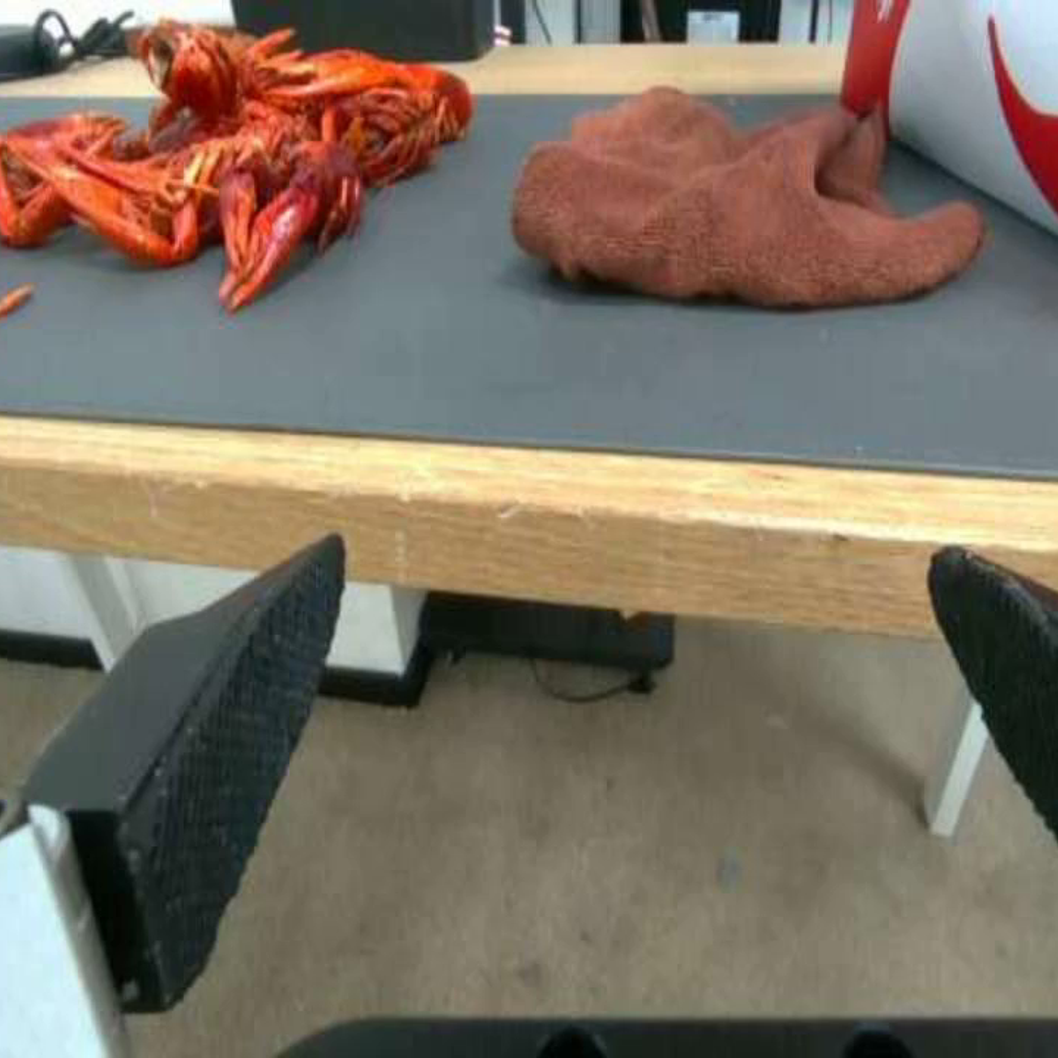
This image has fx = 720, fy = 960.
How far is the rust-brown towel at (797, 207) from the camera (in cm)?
27.2
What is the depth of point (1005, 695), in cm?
10.5
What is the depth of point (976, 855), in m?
0.992
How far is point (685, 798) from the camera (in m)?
1.063
